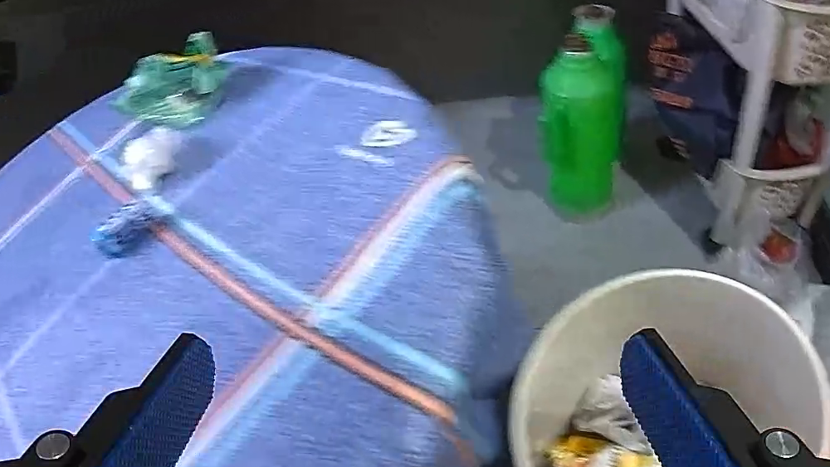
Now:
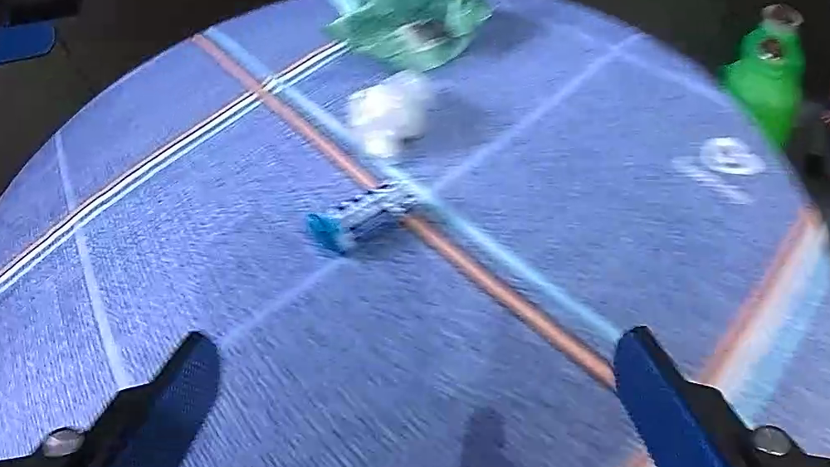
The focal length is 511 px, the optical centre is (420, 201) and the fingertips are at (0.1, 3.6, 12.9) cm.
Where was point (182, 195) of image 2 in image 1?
[32, 241]
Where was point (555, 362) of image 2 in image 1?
[217, 295]
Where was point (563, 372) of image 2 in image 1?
[224, 302]
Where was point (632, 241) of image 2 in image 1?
[291, 210]
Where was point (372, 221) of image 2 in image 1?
[126, 228]
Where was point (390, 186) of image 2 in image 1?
[137, 203]
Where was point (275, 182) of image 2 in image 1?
[84, 220]
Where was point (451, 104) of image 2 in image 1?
[200, 146]
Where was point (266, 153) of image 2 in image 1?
[82, 202]
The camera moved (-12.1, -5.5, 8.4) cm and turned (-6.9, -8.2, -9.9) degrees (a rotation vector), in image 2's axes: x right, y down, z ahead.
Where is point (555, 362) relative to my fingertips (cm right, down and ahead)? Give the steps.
In image 1: (217, 295)
Lens distortion: too large to triangulate
Depth: about 17.8 cm
Right of the camera: about 5.0 cm
Down from the camera: about 6.0 cm
From the fingertips = (right, down, depth) - fingertips = (5.0, 6.0, 17.8) - (0.1, 3.6, 12.9) = (4.9, 2.4, 4.9) cm
Is that point where the fingertips would close? no
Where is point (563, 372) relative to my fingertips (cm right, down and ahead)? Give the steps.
In image 1: (224, 302)
Lens distortion: too large to triangulate
Depth: about 17.4 cm
Right of the camera: about 5.3 cm
Down from the camera: about 6.3 cm
From the fingertips = (right, down, depth) - fingertips = (5.3, 6.3, 17.4) - (0.1, 3.6, 12.9) = (5.2, 2.7, 4.5) cm
Is that point where the fingertips would close? no
